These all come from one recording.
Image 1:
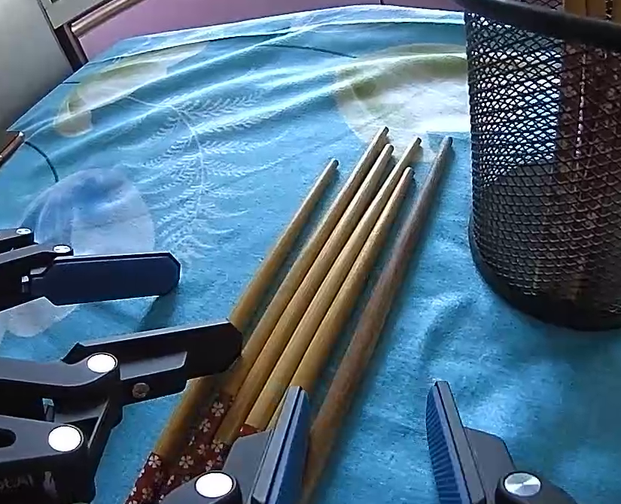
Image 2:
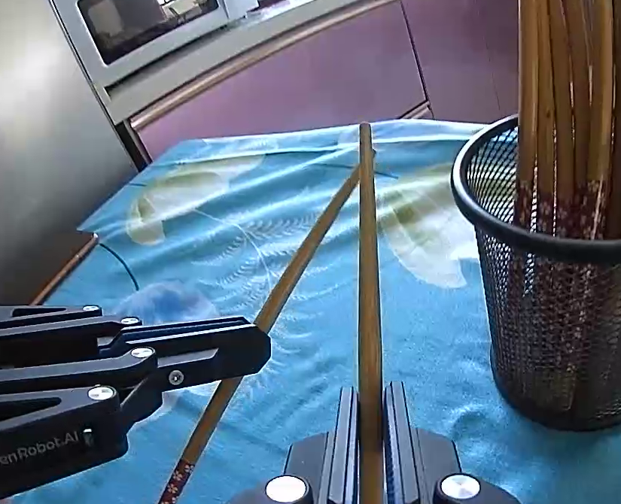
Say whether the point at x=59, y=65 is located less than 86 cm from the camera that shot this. yes
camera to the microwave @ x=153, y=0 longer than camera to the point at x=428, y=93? no
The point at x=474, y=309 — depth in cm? around 22.0 cm
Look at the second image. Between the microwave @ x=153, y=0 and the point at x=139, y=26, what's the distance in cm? around 6.4 cm
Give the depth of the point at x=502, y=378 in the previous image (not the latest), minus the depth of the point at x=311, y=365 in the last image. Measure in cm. -10.8 cm
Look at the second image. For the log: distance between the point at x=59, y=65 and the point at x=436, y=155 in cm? around 54.4 cm
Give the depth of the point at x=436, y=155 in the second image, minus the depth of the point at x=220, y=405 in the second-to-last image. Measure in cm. 19.8 cm
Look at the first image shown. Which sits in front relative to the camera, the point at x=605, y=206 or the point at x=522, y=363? the point at x=605, y=206
